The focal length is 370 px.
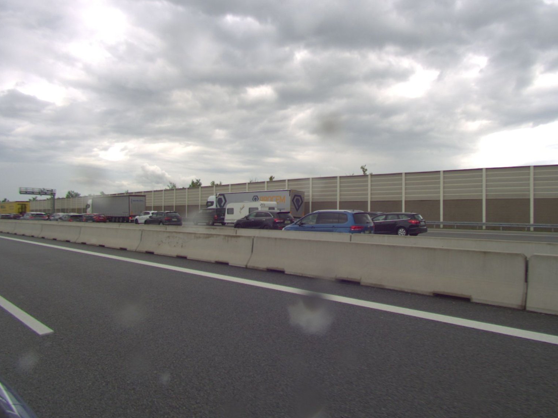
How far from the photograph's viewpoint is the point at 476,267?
573cm

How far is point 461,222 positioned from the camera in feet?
121

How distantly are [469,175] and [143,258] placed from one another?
34.8m

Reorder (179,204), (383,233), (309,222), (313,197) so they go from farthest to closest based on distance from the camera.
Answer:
(179,204)
(313,197)
(309,222)
(383,233)

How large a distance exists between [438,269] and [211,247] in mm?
6418

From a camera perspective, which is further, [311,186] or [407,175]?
[311,186]

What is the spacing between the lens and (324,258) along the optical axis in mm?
7780

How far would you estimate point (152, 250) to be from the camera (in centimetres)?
1269

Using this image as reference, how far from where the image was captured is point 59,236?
19.5m

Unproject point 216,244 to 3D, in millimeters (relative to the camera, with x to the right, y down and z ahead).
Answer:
(-1736, 964, 10416)

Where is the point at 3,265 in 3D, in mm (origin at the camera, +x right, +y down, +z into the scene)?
(-7916, 1578, 10883)

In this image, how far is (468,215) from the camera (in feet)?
120

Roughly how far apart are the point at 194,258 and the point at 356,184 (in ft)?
115

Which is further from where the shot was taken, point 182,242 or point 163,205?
point 163,205

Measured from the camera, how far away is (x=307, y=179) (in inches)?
1870

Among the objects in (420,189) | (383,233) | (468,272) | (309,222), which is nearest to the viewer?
(468,272)

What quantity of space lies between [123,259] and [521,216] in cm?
3580

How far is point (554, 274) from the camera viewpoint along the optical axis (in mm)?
5018

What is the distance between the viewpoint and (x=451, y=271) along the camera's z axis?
599cm

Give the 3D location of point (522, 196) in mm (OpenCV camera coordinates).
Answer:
(23268, -1170, 34200)

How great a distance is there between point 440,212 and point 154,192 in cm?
5524

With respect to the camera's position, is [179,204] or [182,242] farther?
[179,204]

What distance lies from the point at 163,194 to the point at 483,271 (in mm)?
70707
